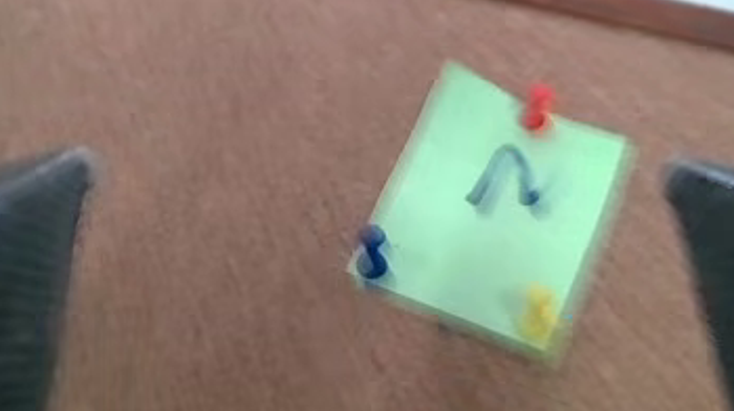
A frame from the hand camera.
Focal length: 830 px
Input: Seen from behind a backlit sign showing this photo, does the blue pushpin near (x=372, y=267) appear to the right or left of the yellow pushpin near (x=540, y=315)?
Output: Right
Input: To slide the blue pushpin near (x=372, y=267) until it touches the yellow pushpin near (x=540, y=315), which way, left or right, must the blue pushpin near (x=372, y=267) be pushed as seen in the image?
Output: Right
